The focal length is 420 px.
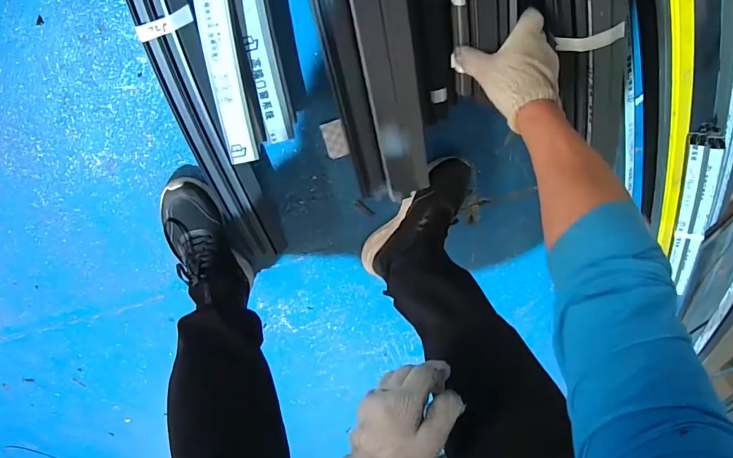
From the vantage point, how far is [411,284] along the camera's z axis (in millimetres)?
583

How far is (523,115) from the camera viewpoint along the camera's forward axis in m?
0.40

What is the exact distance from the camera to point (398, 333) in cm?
98.1

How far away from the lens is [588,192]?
0.33 m

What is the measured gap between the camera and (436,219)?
647mm

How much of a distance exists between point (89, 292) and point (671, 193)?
108.3cm

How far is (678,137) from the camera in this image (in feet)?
1.73

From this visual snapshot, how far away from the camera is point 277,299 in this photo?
2.583ft

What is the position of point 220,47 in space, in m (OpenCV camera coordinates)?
(-0.151, -0.179, 0.381)

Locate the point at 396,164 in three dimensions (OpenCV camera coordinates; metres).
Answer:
(0.041, -0.087, 0.568)

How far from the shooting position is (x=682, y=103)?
0.47m

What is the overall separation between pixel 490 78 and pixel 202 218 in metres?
0.42

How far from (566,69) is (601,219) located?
284 millimetres

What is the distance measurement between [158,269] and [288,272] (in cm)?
23.2

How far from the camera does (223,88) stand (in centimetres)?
41.2

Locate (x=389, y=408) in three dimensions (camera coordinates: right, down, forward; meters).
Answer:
(0.018, 0.166, 0.367)

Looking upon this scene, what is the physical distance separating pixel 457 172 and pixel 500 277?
437mm

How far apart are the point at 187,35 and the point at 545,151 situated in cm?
38.8
